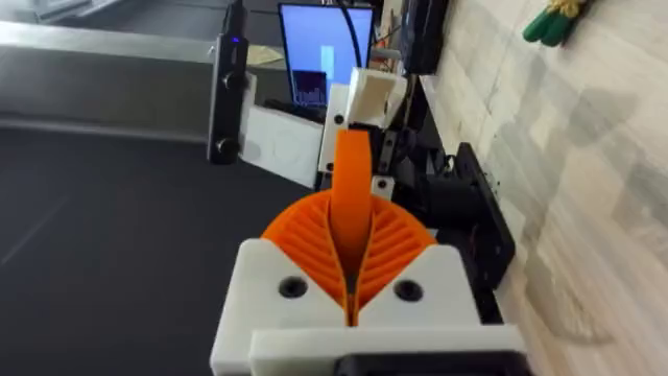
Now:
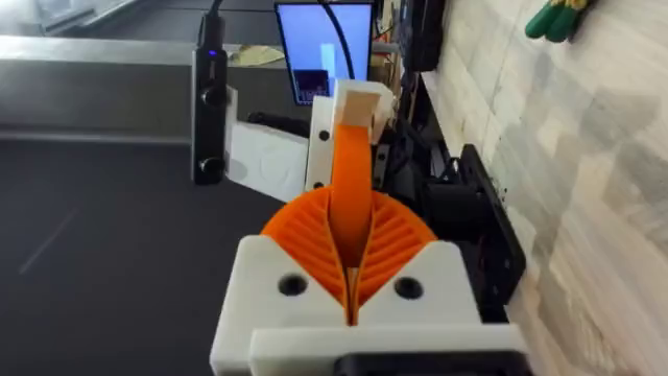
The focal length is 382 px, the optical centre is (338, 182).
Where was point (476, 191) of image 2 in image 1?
[470, 184]
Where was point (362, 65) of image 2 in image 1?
hidden
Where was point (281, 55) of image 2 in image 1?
[279, 56]
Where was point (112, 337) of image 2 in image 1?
[95, 330]
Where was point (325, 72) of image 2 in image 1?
[323, 74]
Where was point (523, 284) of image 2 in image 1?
[512, 268]
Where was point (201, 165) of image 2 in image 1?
[218, 145]
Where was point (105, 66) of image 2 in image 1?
[102, 58]
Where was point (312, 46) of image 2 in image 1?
[312, 47]
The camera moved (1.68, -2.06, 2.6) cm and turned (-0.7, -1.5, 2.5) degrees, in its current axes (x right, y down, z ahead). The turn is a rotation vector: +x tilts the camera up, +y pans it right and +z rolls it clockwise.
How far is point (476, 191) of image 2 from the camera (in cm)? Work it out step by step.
Match in image 1: (470, 184)
Lens distortion: small
Corrected for the turn = (470, 184) rotated by (0.7, 1.5, -2.5) degrees = (481, 173)
Parallax in y = 173 - 191 = -18 px
Pixels from centre = 173 - 182 = -9 px
Depth = (focal length * move down - pixels from centre * move ahead) / parallax = (382 * (-2.06) - (-9) * 2.6) / (-18) = (-786.92 - (-23.4)) / (-18) = -763.52 / (-18) = 42.4 cm
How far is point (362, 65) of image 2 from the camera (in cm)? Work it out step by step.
Match in image 1: hidden, so can't triangulate
Estimated depth: about 177.9 cm
